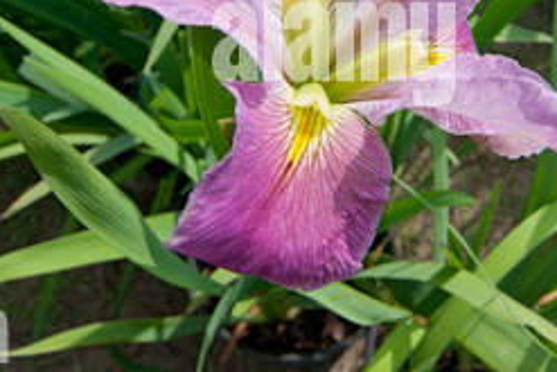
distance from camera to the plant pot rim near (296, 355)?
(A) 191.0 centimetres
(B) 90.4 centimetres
B
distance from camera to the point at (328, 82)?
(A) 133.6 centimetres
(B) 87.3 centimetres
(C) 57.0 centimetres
C
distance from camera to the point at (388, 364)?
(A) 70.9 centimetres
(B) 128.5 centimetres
A
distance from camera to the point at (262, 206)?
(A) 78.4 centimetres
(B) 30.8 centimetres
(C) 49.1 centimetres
C
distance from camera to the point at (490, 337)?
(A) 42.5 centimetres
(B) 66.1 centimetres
B
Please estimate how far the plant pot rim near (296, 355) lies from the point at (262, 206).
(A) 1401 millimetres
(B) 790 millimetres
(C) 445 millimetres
C
